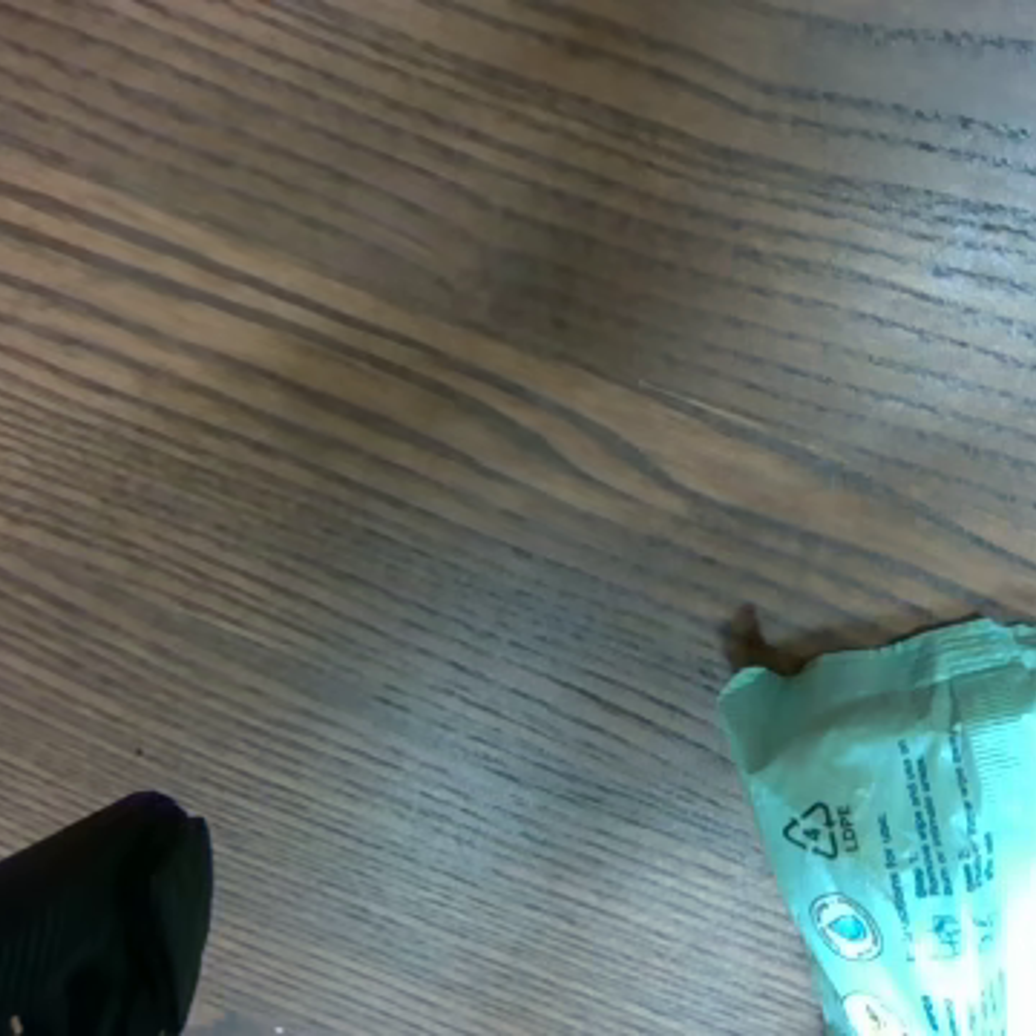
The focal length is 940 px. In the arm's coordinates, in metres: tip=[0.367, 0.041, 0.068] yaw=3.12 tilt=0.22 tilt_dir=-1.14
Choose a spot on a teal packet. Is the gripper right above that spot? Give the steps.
Teal packet: pixel (956, 758)
Spot straight below the gripper: (676, 603)
Gap right in the image ≈ 0.045 m
Gap up in the image ≈ -0.016 m
Image right, in the arm's axes = (cos(yaw), sin(yaw)) = (cos(3.12), sin(3.12)) = (-1.000, 0.022)
Image up, in the arm's axes = (-sin(yaw), cos(yaw)) = (-0.022, -1.000)
Move = gap right · image right + gap up · image up = 0.045 · (-1.000, 0.022) + (-0.016) · (-0.022, -1.000) = (-0.045, 0.017) m
Target = tip + move = (0.367, 0.041) + (-0.045, 0.017) = (0.322, 0.058) m
Distance to move = √((-0.045)² + 0.017²) = 0.048 m
Lined up (within 0.02 m)? 0.048 ≥ 0.02, so no
